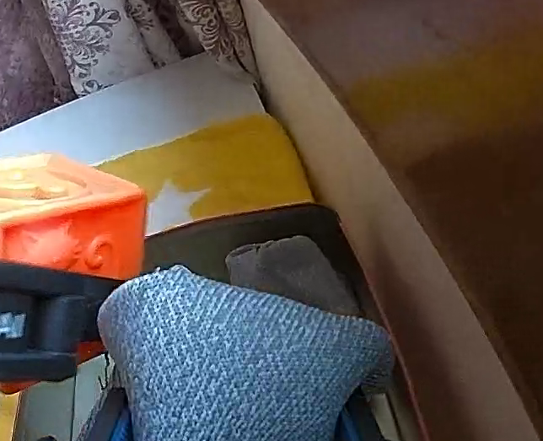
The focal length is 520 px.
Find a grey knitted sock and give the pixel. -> [235, 408]
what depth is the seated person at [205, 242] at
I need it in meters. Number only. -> not found
